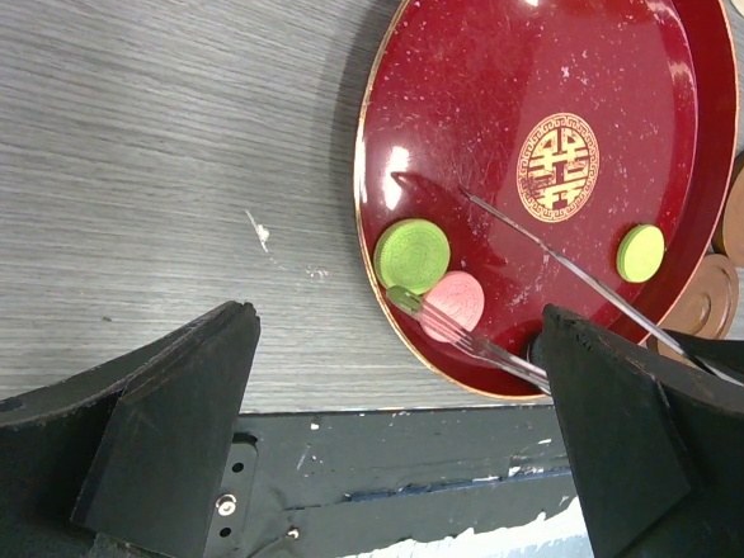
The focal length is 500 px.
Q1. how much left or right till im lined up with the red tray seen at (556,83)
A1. Best guess: 0.096 metres right.

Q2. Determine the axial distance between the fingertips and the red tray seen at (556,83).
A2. Approximately 0.193 metres.

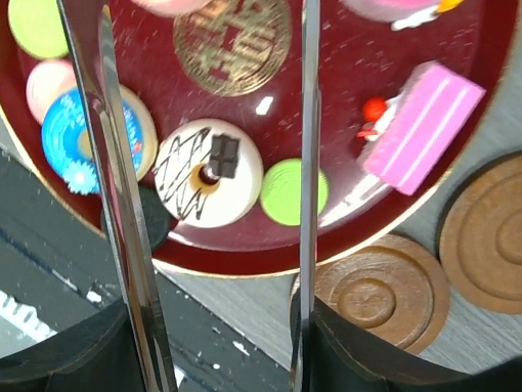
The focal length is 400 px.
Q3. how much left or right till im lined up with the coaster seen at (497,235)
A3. Best guess: 0.175 metres right.

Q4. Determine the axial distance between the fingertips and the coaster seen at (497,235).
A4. Approximately 0.087 metres.

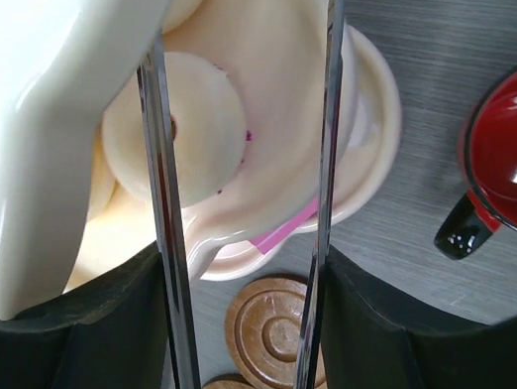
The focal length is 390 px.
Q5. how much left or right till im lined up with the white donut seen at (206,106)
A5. Best guess: 0.015 metres left.

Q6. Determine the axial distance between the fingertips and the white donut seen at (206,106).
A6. Approximately 0.047 metres.

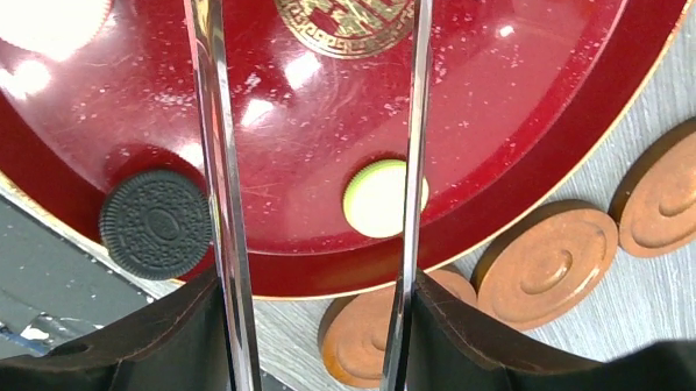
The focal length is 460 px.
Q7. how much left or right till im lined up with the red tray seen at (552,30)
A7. Best guess: 0.110 metres right.

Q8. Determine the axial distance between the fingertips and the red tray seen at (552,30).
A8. Approximately 0.124 metres.

